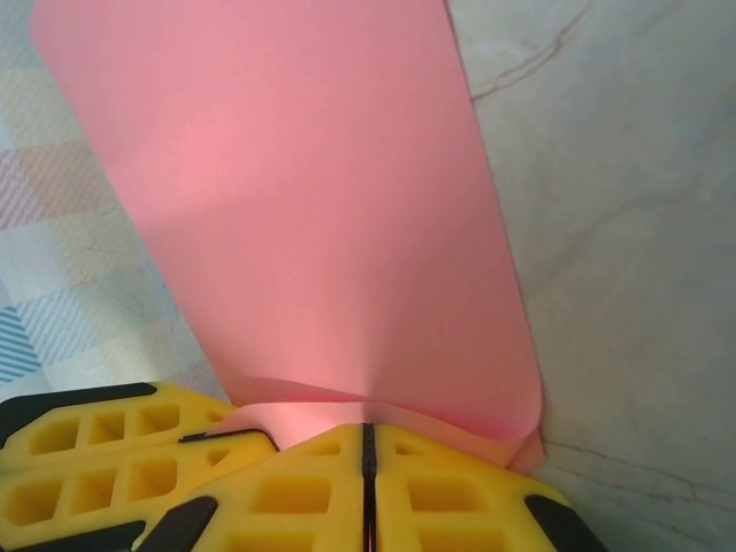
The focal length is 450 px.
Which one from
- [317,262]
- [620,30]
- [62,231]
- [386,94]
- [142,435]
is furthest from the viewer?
[62,231]

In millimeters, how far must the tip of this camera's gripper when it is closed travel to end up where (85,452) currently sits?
71

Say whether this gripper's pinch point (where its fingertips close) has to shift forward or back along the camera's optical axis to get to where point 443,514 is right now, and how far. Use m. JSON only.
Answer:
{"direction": "back", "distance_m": 0.035}

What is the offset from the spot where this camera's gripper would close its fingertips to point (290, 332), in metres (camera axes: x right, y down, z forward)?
(-0.018, -0.022, 0.010)

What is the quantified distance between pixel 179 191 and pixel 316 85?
61mm

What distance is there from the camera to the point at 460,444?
3.00 inches

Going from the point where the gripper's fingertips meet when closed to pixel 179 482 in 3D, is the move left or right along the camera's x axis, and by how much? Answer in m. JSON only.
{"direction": "left", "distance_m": 0.044}

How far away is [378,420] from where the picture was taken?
0.090 m

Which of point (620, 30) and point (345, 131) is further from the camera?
point (345, 131)

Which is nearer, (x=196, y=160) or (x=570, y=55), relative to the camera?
(x=570, y=55)

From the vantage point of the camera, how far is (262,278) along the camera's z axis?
0.103 meters

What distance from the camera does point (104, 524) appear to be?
94mm

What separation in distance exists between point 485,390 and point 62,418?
0.112 meters

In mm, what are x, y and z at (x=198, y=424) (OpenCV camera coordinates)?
(-44, 39, 120)

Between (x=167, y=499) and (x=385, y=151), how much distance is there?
8.9 cm

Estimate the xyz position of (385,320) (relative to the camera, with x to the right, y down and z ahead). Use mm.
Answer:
(4, 7, 79)

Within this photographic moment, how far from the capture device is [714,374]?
47 millimetres

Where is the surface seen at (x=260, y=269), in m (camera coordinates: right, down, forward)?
(-0.023, -0.002, 0.103)

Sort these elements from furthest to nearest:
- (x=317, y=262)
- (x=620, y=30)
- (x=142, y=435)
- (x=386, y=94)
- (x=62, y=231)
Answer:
1. (x=62, y=231)
2. (x=142, y=435)
3. (x=317, y=262)
4. (x=386, y=94)
5. (x=620, y=30)

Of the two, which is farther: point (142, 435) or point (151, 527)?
point (142, 435)

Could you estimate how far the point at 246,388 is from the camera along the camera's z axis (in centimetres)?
12.9

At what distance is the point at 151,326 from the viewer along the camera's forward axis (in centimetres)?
17.4

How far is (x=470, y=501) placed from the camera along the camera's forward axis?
6.7 centimetres

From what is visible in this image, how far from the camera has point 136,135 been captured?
122mm

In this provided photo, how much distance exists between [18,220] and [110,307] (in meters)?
0.146

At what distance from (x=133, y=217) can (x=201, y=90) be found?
0.224 feet

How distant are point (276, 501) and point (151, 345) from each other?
0.439ft
